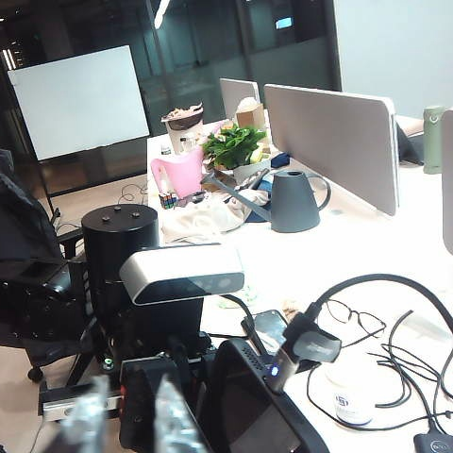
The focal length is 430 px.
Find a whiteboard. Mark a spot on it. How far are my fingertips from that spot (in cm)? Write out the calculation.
Where the fingertips would meet: pixel (131, 392), depth: about 9.6 cm
Whiteboard: pixel (81, 104), depth: about 432.5 cm
Ahead = object depth - fingertip depth = 432.5 - 9.6 = 422.9 cm
Right of the fingertips: about -89.5 cm
Down from the fingertips: about -125.2 cm
Distance = sqrt(ahead^2 + right^2 + down^2) = sqrt(422.9^2 + (-89.5)^2 + (-125.2)^2) = 450.0 cm
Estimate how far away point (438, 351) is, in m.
0.726
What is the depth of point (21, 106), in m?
4.286
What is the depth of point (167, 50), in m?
5.253
